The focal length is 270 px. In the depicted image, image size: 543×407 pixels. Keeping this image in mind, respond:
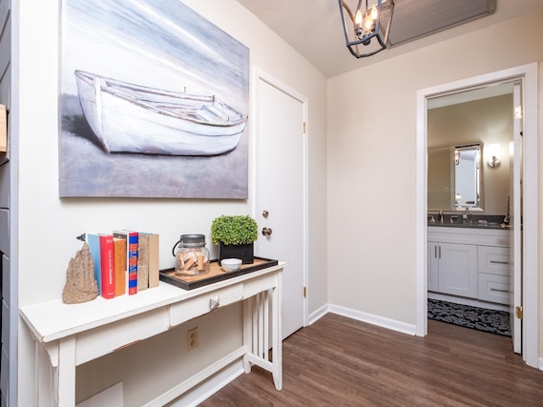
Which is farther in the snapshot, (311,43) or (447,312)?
(447,312)

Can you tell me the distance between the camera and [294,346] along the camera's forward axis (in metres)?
2.16

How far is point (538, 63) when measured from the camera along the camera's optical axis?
1919mm

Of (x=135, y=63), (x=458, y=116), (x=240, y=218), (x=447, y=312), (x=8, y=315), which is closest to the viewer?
(x=8, y=315)

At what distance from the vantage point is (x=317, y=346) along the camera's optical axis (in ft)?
7.12

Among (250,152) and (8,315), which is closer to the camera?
(8,315)

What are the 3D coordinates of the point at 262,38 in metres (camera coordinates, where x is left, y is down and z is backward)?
(0.07, -1.27, -2.05)

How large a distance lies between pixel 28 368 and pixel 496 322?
355cm

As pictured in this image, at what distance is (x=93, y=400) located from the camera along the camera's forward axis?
1.08 meters

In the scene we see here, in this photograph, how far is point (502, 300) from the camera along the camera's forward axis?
9.44 feet

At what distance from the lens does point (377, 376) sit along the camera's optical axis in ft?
5.91

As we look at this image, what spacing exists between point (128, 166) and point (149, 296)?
59cm

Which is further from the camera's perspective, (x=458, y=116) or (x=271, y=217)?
(x=458, y=116)

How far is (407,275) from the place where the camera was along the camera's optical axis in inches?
96.3

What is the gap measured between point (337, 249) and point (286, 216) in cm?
89

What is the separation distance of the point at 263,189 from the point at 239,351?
3.76ft

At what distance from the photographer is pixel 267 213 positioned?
6.87ft

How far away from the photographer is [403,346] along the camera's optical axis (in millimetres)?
2185

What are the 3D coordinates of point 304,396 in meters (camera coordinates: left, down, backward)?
(-0.20, 1.16, -1.60)

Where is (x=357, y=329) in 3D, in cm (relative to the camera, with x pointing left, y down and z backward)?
(-80, 117, -249)

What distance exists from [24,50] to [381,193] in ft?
8.52

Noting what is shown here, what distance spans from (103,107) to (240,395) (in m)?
1.71

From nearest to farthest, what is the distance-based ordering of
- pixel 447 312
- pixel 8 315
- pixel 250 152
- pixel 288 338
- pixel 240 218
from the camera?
pixel 8 315 → pixel 240 218 → pixel 250 152 → pixel 288 338 → pixel 447 312
